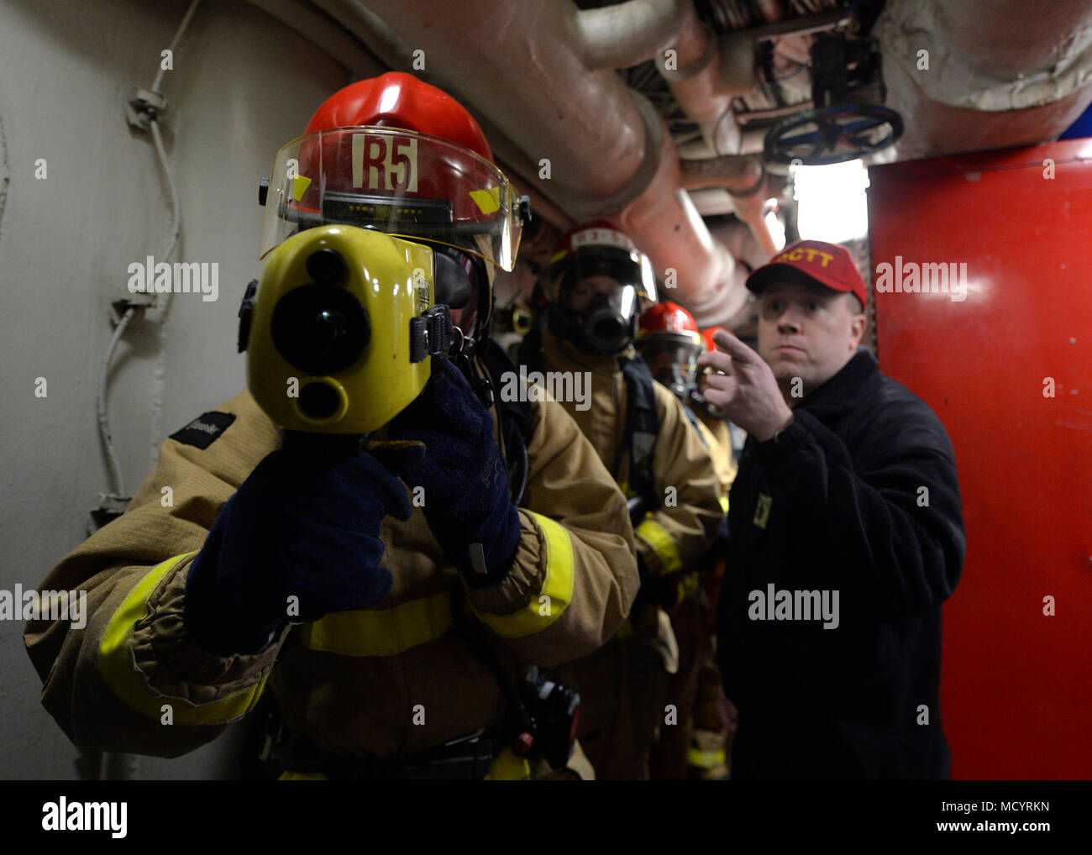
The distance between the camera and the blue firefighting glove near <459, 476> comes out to 0.706 m.
